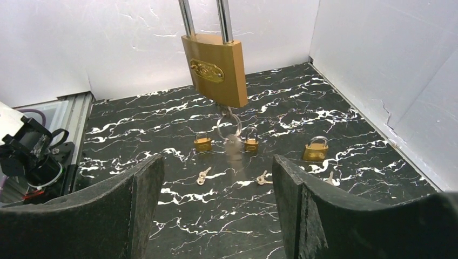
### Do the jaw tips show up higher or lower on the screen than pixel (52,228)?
Higher.

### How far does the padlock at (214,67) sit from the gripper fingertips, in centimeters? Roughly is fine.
6 cm.

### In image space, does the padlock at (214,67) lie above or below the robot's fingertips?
Above.

